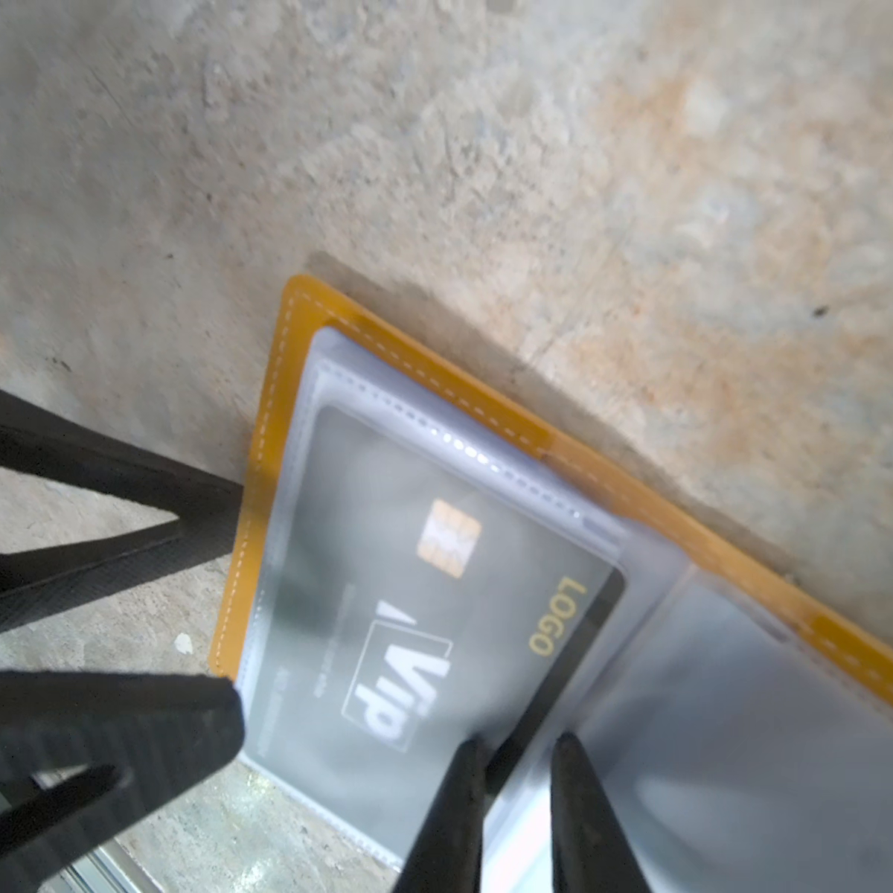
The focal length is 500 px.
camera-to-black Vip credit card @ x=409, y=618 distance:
4 inches
